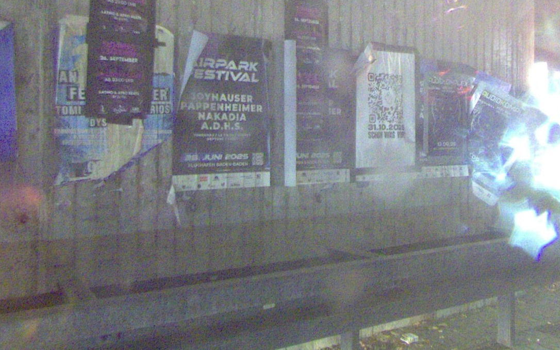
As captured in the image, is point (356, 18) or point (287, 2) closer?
point (287, 2)

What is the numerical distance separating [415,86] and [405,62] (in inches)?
7.8

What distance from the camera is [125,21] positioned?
8.25 feet

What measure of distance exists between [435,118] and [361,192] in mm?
883

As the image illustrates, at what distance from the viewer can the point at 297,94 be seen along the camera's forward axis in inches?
121

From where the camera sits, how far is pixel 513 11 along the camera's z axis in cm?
421

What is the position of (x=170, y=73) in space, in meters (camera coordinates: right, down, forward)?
(-0.58, -0.52, 2.66)

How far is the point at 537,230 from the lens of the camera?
6.88 m

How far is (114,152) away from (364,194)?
1.66m

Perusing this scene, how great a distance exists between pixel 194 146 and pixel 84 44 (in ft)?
2.44

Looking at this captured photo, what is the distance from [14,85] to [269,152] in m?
1.38

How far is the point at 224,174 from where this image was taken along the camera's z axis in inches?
113

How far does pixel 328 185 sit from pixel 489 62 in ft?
6.15

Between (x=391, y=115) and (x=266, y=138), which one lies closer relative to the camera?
(x=266, y=138)

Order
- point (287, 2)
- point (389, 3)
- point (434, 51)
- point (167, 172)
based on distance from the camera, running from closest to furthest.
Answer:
1. point (167, 172)
2. point (287, 2)
3. point (389, 3)
4. point (434, 51)

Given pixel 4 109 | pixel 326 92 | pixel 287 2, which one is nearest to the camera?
pixel 4 109

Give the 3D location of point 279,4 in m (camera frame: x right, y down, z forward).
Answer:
(0.00, -0.98, 2.98)

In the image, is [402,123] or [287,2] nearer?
[287,2]

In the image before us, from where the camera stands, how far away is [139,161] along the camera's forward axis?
8.51 ft

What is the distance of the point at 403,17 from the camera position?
3534 mm

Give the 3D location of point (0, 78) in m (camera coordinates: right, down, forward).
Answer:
(-1.28, -0.43, 2.31)

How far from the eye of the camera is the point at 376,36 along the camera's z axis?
11.2ft

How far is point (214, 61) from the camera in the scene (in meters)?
2.80
